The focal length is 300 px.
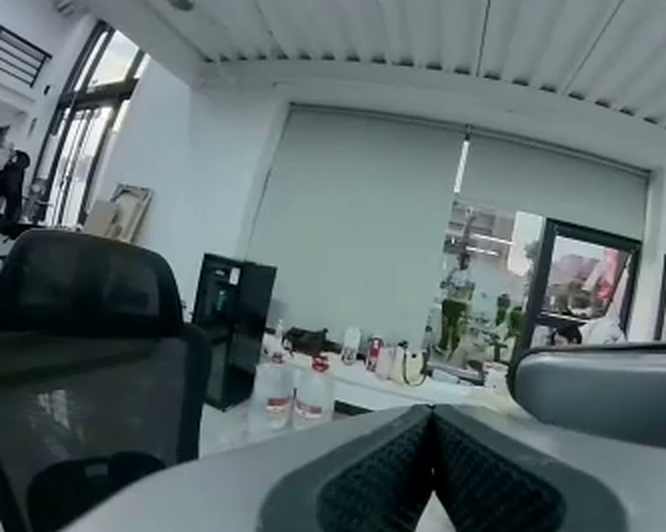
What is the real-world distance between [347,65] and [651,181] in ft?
9.86

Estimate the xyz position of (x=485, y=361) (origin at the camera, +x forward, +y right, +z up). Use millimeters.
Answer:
(2244, 1233, -824)

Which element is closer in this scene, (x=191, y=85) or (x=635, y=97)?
(x=635, y=97)

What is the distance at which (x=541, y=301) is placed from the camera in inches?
82.78

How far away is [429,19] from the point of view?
165.3 centimetres

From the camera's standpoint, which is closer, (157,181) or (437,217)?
(437,217)

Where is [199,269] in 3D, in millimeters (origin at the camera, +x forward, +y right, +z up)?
(2941, -1279, -31)

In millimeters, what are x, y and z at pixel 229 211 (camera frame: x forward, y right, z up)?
(2880, -979, 501)

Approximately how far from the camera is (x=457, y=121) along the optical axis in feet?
7.76

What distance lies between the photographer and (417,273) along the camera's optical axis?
96.12 inches

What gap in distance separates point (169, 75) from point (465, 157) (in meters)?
3.67

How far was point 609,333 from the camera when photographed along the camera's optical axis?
4.420 feet

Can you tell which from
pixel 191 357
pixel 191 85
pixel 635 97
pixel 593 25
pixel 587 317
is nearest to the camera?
pixel 191 357

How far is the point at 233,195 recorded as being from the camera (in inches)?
113.39

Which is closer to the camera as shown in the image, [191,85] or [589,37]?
[589,37]

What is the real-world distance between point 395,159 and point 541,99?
1.36 meters

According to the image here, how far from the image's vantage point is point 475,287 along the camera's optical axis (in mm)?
2293

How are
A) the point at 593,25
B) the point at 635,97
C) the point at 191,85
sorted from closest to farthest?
the point at 593,25 → the point at 635,97 → the point at 191,85

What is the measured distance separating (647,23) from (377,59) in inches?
80.39

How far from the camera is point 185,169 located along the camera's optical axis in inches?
122.56

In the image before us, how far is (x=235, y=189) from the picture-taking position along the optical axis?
9.442 ft

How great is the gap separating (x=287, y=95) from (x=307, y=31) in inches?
29.54

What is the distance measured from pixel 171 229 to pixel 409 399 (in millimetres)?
2779
